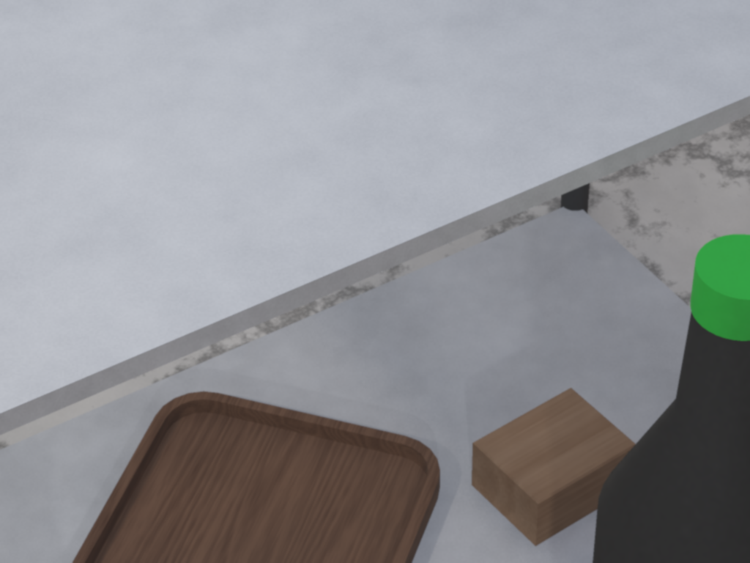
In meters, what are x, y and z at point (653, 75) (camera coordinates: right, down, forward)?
(0.091, -0.068, 0.667)

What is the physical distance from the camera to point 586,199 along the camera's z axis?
1091 mm

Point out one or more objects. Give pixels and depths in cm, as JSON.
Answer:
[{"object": "block", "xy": [548, 465], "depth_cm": 91.6}]

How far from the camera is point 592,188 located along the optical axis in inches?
44.08

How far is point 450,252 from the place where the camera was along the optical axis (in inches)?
42.58

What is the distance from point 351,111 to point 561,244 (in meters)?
0.432

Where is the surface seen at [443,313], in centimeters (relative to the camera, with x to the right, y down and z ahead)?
(3.5, 1.6, 103.5)

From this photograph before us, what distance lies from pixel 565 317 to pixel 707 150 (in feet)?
0.556

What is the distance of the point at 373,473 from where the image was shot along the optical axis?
0.950 m

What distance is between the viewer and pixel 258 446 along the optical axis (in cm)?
96.4

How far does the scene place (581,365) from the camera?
100.6 cm

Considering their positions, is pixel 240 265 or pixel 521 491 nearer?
pixel 240 265

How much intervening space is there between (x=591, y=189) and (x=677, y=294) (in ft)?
0.307

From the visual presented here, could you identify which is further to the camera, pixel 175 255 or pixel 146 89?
pixel 146 89

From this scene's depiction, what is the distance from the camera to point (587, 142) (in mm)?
642

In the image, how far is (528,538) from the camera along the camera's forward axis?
922 millimetres

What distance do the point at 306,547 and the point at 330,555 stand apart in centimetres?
1.2

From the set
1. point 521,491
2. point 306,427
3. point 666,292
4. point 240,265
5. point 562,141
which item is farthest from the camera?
point 666,292
